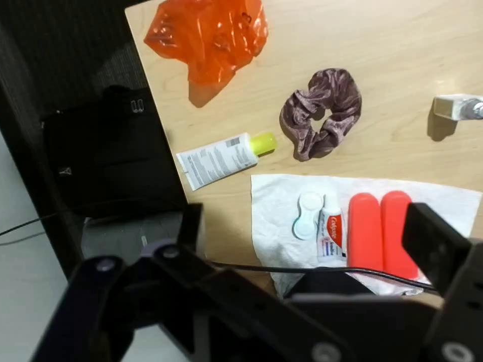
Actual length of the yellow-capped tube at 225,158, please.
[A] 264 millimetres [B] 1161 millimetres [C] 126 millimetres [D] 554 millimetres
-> C
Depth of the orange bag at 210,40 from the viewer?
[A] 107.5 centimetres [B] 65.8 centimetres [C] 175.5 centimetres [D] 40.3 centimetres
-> D
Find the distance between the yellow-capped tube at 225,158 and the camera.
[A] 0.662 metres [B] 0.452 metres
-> B
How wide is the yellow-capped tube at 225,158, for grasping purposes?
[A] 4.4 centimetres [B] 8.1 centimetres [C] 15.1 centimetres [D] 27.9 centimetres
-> A
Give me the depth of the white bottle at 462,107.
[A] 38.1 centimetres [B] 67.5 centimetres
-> A
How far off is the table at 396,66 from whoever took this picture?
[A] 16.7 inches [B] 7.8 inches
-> A
